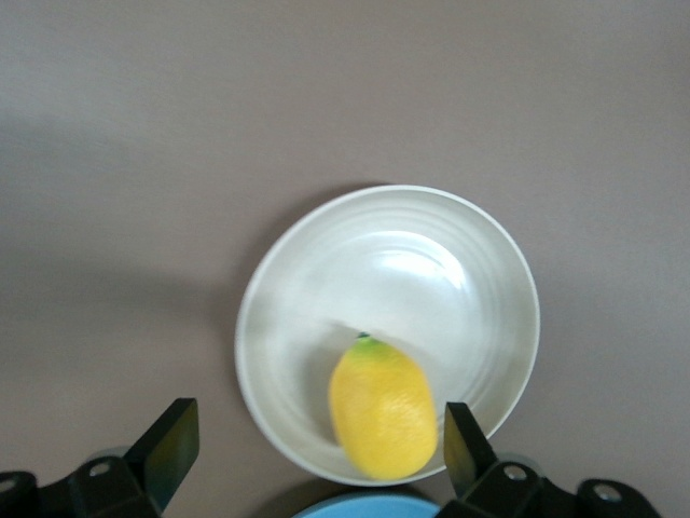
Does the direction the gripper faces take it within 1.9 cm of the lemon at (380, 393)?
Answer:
no
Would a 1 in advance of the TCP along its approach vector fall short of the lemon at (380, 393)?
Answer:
yes
